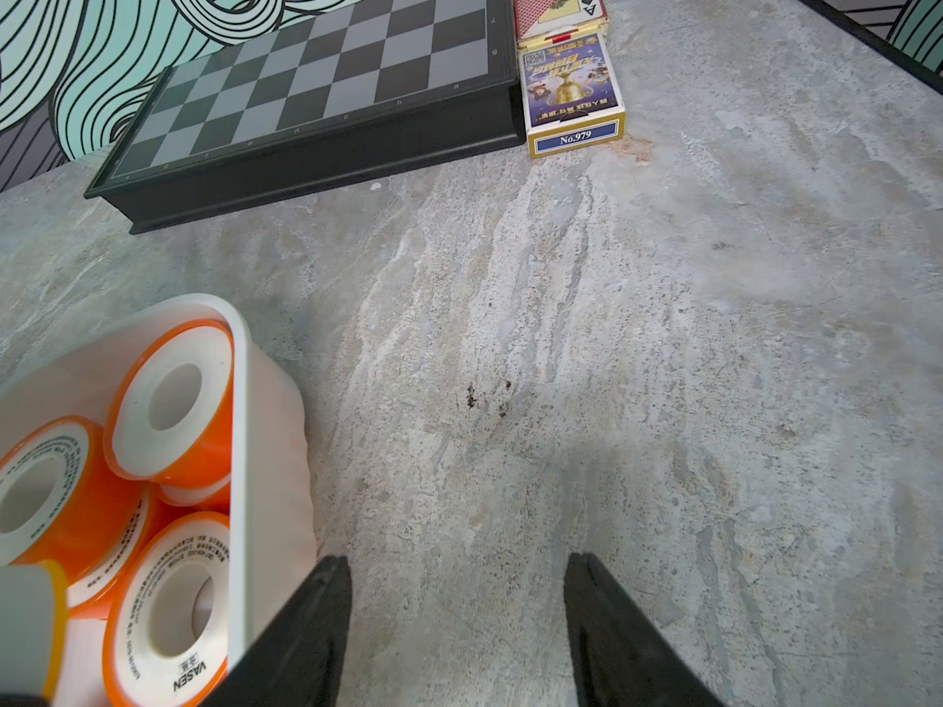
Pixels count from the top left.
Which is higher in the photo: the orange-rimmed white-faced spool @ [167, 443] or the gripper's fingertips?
In the photo, the orange-rimmed white-faced spool @ [167, 443] appears higher than the gripper's fingertips.
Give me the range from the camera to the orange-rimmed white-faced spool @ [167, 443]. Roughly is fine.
About 166 mm.
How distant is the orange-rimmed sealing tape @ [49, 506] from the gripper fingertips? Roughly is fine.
roughly 183 mm
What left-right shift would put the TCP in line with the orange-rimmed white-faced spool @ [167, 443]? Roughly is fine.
120 mm left, more or less.
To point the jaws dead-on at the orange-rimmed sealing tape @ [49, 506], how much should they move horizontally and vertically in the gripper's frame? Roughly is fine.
Move 169 mm left and 41 mm down.
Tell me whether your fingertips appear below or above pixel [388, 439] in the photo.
The fingertips appear below pixel [388, 439] in the photo.
